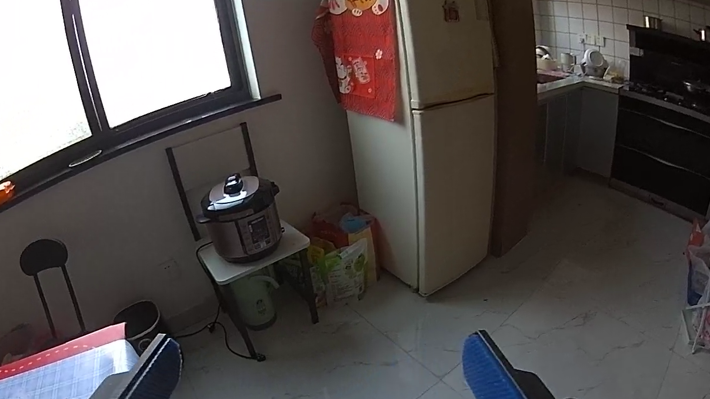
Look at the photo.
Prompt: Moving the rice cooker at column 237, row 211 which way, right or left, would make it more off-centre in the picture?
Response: left

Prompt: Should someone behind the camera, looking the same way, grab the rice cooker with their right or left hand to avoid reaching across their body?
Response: left

